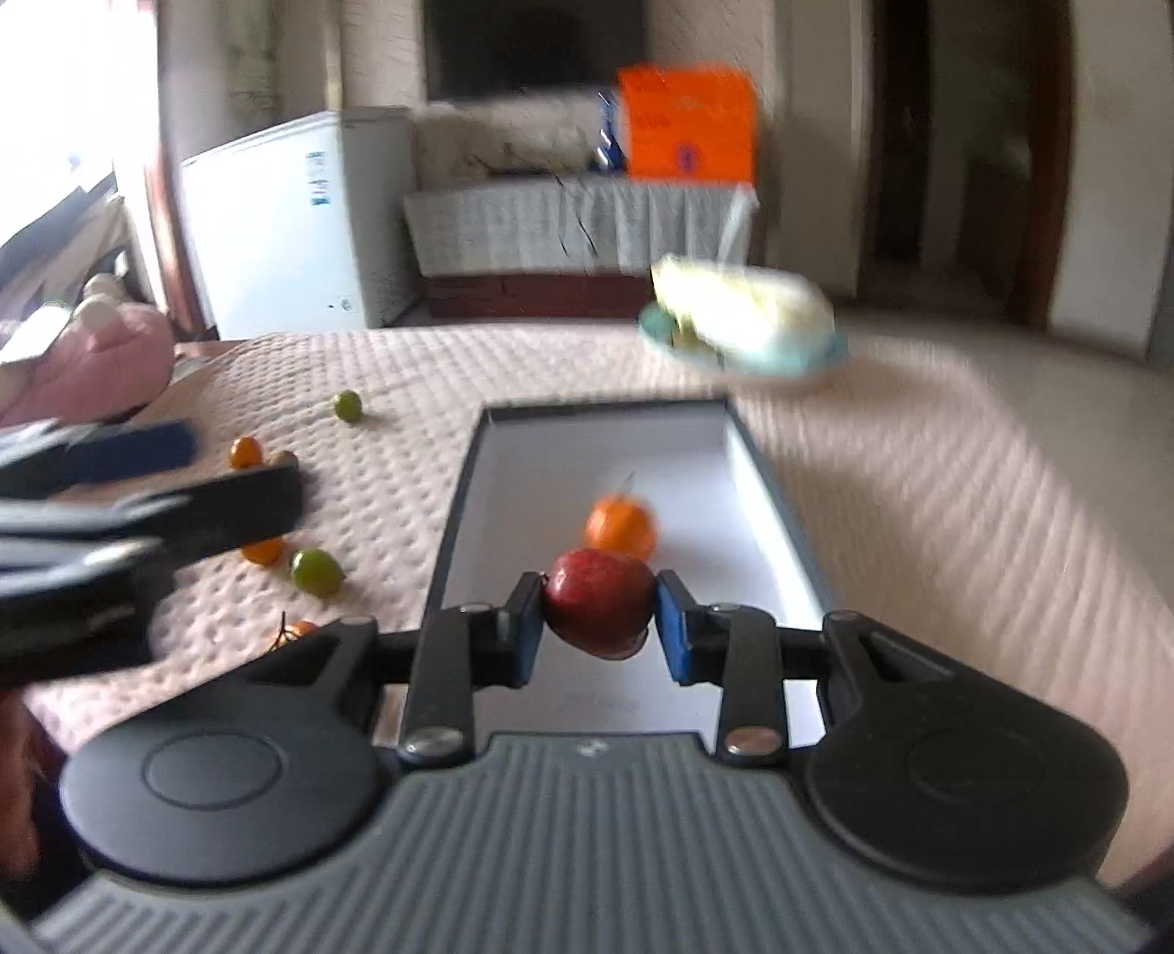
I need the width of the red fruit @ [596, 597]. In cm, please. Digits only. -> 2.7
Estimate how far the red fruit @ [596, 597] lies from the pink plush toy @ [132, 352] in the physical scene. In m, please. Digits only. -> 0.620
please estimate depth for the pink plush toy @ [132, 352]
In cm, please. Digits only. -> 43.5
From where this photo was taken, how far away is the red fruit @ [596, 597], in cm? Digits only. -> 12.4
